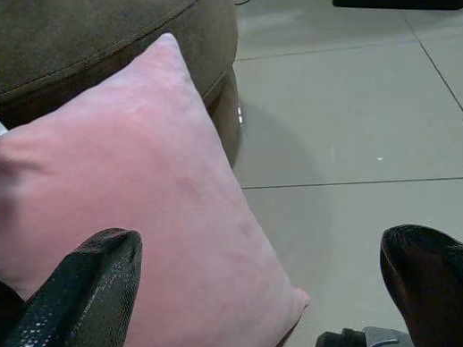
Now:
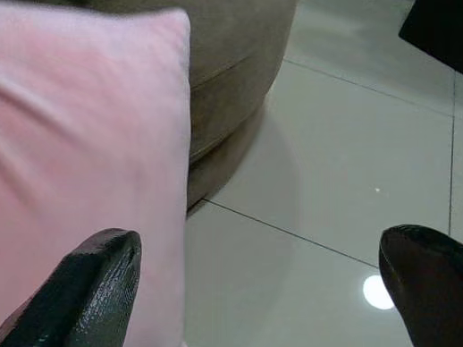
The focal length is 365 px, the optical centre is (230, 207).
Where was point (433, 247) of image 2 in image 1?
on the gripper
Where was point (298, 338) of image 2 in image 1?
[378, 270]
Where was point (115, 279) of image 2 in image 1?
on the gripper
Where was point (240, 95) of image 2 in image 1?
[212, 38]
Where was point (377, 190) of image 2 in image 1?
[382, 119]
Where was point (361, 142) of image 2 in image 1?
[345, 89]
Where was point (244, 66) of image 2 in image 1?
[205, 3]
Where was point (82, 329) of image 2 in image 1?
on the gripper
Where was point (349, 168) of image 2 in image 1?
[346, 113]
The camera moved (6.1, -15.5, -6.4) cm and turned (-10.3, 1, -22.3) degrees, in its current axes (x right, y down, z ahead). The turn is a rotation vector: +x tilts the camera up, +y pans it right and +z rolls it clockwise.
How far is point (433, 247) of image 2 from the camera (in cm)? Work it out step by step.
Same point in image 1: it moves with the camera, so can't triangulate
Depth ≈ 8.2 cm
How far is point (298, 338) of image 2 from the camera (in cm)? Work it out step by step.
Same point in image 1: (378, 270)
Lens distortion: small
With the camera's turn undone = (378, 270) rotated by (10.3, -1, 22.3) degrees = (346, 253)
Shift in y = 253 − 338 = -85 px
Pixels from centre = 253 − 207 = 46 px
Depth = (focal length × move down − pixels from centre × move ahead) / shift = (365 × (-15.5) − 46 × (-6.4)) / (-85) = (-5657.5 − (-294.4)) / (-85) = -5363.1 / (-85) = 63.1 cm
